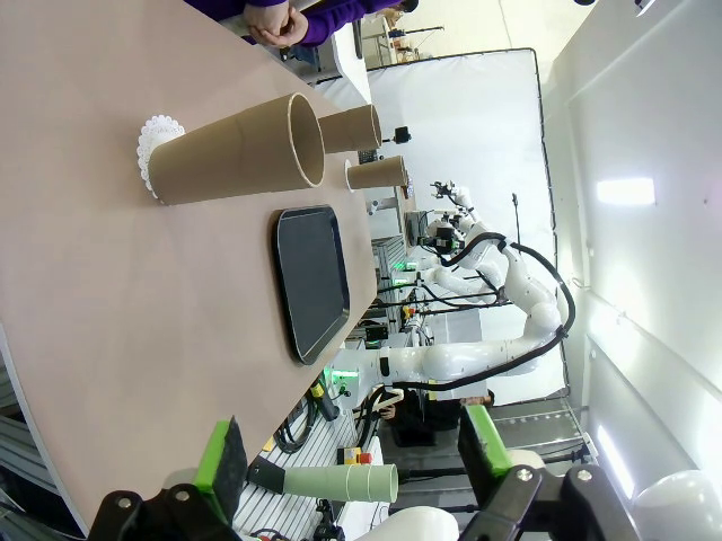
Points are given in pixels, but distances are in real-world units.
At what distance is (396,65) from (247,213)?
3732 millimetres

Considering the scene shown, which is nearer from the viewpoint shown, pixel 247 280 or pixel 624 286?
pixel 247 280

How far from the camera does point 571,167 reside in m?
3.817

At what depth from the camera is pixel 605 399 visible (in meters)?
3.347

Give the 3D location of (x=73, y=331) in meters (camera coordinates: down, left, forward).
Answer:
(0.039, 0.210, 0.257)

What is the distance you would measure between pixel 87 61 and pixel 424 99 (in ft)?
12.849

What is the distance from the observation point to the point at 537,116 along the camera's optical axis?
3608 mm

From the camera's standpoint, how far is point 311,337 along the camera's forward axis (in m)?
0.760

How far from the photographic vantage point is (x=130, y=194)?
331 mm

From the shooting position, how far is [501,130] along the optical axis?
3.697 meters

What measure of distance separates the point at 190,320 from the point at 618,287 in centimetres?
378.9

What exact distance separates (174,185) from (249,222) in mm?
217

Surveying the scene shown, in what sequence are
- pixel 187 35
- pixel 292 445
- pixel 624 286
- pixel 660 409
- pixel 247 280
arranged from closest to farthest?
pixel 187 35 → pixel 247 280 → pixel 292 445 → pixel 660 409 → pixel 624 286

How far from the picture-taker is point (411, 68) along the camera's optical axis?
3.641 metres

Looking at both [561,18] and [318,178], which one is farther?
[561,18]

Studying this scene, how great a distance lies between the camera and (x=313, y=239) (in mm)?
834

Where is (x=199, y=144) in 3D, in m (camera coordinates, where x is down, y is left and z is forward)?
(-0.119, 0.136, 0.330)

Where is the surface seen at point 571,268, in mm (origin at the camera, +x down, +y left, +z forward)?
(-121, -2391, 4066)

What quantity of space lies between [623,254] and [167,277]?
3724 mm

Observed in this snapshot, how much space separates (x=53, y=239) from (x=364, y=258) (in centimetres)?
115.7

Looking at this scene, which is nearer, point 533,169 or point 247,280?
point 247,280

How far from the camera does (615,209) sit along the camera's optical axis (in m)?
3.172

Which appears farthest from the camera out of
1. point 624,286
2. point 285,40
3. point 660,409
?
point 624,286
